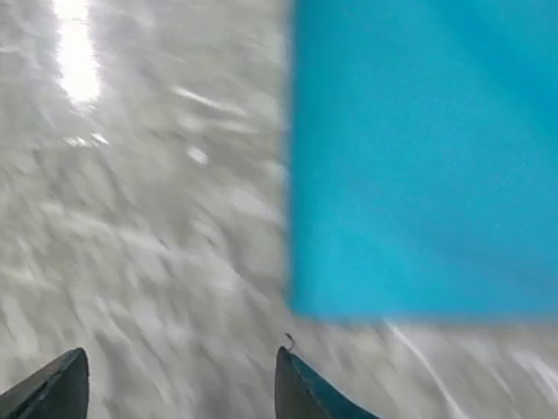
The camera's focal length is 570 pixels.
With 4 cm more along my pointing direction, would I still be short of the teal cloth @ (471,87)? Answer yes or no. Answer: Yes.
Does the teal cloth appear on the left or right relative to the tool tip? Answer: right
